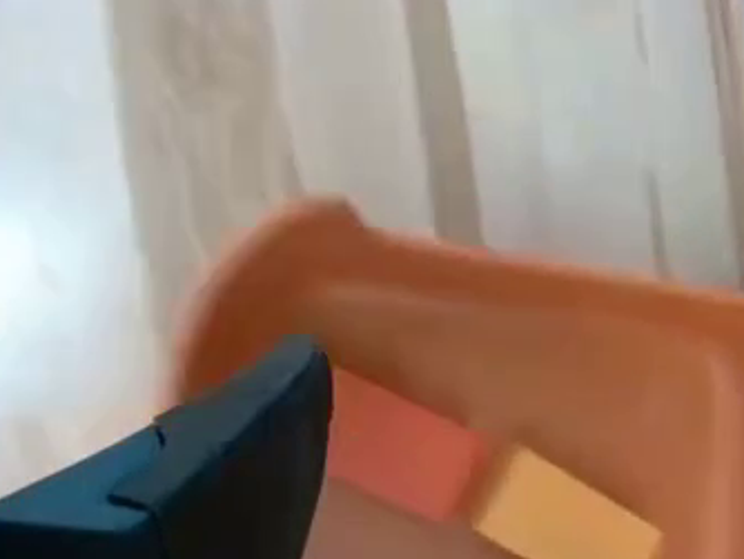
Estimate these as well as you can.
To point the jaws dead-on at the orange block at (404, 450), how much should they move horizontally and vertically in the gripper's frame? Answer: 1.3 inches left, 3.1 inches down.
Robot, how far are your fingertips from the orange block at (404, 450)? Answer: Roughly 4.8 inches.
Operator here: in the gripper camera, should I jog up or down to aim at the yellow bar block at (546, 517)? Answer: Down.
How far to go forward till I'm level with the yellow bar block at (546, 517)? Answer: Roughly 3.7 inches.
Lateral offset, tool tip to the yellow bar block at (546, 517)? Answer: 0.5 inches right.
